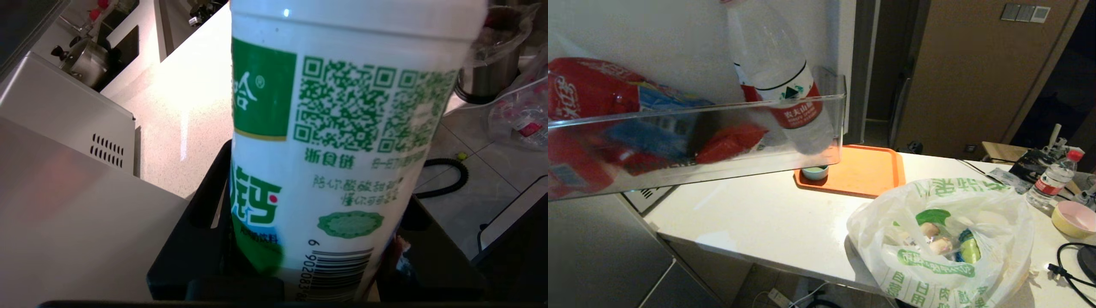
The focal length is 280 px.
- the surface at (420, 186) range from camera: 114.0 centimeters.
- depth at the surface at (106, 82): 115.1 centimeters.
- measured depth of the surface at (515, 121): 94.4 centimeters.
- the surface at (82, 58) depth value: 107.0 centimeters.
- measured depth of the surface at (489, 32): 94.2 centimeters.
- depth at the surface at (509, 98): 97.2 centimeters.
